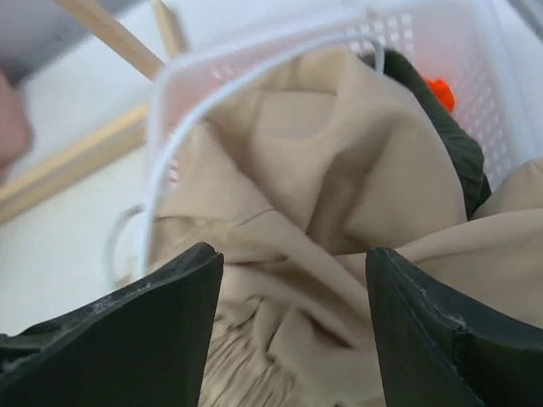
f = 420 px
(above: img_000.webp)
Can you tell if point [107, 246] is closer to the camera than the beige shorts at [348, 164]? no
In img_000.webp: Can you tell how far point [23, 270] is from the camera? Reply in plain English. Point [23, 270] has a depth from the camera of 48.0 cm.
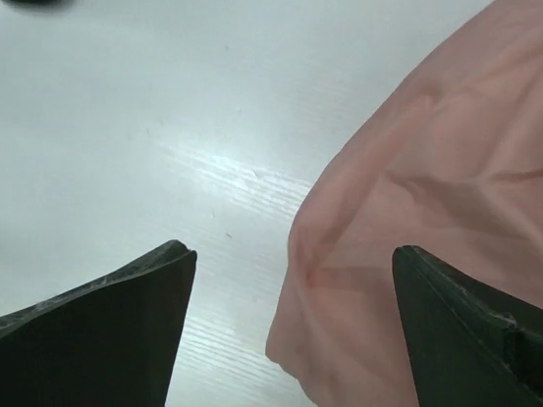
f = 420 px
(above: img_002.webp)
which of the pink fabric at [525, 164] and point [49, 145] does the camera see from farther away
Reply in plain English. Checking the pink fabric at [525, 164] against point [49, 145], the farther from the camera turns out to be point [49, 145].
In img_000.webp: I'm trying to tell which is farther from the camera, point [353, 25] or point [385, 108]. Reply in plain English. Between point [353, 25] and point [385, 108], the one lying at greater depth is point [353, 25].
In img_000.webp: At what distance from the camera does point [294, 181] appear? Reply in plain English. In camera coordinates, point [294, 181] has a depth of 21.9 cm.
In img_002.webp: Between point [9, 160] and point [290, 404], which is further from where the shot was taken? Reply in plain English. Between point [9, 160] and point [290, 404], the one that lies farther from the camera is point [9, 160].
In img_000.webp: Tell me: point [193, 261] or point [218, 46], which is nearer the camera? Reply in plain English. Of point [193, 261] and point [218, 46], the camera is closer to point [193, 261].
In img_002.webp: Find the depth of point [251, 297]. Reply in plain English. Seen from the camera, point [251, 297] lies at a depth of 34.9 cm.
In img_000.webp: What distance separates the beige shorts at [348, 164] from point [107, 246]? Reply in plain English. A straight line from the beige shorts at [348, 164] to point [107, 246] would be 31.3 cm long.
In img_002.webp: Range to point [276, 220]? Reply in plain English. The image puts point [276, 220] at a depth of 35.7 cm.
